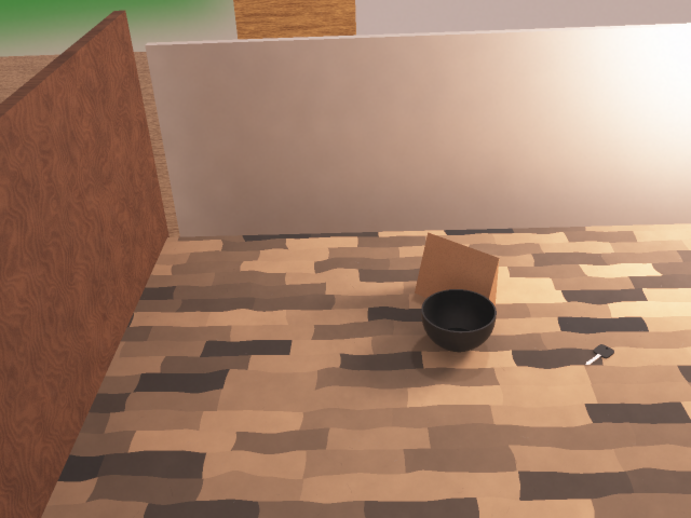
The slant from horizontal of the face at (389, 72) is 90°.
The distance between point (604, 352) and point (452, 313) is 23.7 cm.
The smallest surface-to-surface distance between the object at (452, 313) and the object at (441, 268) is 2.7 cm.
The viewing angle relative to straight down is 58°.
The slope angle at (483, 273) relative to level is 71°.
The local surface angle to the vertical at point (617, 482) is 90°.
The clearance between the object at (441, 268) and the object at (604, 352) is 17.2 cm.
